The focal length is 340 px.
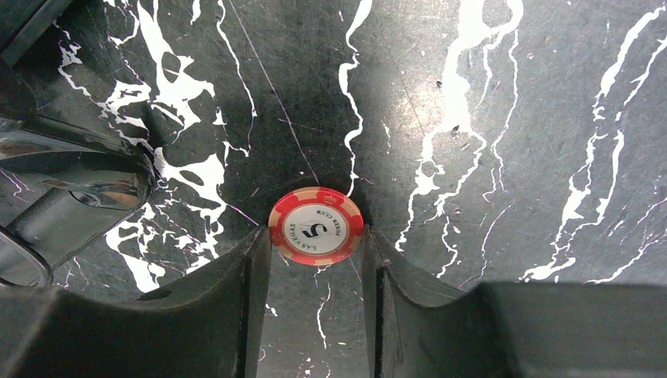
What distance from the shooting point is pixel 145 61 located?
0.369 ft

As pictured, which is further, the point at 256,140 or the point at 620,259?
the point at 620,259

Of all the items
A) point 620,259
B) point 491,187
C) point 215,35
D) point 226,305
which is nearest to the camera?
point 226,305

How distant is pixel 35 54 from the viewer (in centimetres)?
11.2

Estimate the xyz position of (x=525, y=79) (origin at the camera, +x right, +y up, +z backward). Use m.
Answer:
(0.065, 0.039, -0.115)

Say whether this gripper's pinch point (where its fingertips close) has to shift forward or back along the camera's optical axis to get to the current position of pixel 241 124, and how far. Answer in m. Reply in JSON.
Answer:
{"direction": "back", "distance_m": 0.025}

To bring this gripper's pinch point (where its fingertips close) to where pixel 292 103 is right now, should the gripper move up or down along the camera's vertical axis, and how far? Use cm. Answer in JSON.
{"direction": "up", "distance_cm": 4.9}

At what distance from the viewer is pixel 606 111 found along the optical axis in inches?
4.77

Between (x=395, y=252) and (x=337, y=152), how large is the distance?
1.76 inches

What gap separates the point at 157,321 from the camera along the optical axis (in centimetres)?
5.4

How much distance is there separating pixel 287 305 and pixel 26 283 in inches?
4.33

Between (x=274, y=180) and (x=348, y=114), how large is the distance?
0.04 m

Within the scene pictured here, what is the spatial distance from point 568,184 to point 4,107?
0.18 m

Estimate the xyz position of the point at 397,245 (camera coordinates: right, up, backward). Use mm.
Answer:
(29, -24, -155)

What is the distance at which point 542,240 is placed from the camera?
153 mm

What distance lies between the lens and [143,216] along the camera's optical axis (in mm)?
147

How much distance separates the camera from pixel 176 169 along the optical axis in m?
0.14

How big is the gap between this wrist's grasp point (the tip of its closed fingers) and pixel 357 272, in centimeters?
3.2

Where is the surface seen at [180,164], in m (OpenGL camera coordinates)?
(-0.060, 0.011, -0.134)

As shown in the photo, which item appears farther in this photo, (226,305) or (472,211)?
(472,211)

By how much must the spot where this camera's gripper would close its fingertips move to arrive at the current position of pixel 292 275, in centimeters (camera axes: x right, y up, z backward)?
(-1.2, -2.3, -1.7)

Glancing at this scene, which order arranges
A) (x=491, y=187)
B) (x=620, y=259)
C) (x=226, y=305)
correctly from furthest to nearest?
1. (x=620, y=259)
2. (x=491, y=187)
3. (x=226, y=305)

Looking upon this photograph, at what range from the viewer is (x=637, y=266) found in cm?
16.2

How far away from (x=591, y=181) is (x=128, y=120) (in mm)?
181

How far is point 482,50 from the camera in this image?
0.11 metres

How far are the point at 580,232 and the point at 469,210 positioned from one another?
0.05m

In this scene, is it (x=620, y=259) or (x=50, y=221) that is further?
(x=620, y=259)
